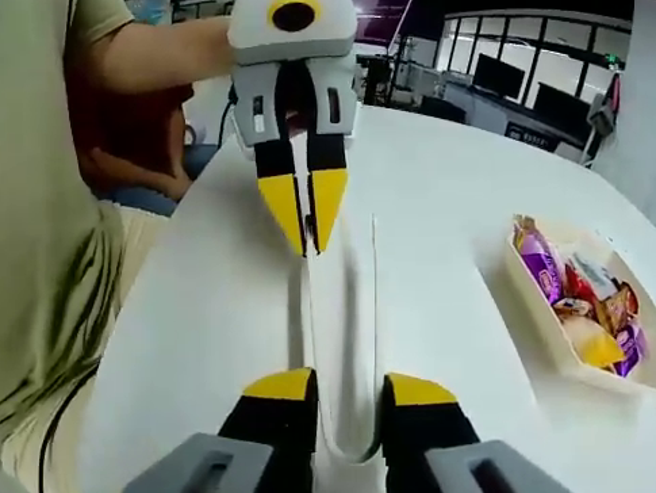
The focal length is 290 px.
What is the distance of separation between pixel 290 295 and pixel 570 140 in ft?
8.738

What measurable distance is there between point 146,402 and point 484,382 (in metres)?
0.185

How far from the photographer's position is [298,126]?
0.648 ft

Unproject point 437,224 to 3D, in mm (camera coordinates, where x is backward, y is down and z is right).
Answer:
(-254, -21, 103)

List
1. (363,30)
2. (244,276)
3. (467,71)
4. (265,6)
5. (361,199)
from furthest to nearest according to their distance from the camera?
(467,71)
(363,30)
(361,199)
(244,276)
(265,6)

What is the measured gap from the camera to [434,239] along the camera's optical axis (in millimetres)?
235

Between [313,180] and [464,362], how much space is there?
13.9 centimetres

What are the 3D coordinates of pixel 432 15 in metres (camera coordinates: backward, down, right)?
(-1.780, -2.049, 0.879)

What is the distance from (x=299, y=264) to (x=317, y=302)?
0.035 meters

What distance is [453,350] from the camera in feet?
0.499

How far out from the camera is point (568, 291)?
0.538 feet

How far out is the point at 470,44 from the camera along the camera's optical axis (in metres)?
3.914

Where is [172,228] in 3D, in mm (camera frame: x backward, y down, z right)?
(-212, -15, -130)

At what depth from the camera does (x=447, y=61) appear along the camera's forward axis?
4.620 meters

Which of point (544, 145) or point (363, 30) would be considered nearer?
point (363, 30)

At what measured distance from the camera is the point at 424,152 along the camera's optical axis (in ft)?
1.334

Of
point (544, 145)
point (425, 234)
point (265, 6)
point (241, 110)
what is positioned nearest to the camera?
point (265, 6)

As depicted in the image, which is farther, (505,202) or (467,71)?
(467,71)

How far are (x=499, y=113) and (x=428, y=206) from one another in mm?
2157

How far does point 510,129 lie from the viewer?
1709 mm

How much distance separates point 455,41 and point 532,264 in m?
6.415

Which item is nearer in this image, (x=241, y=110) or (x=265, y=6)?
(x=265, y=6)

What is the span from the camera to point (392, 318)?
168mm
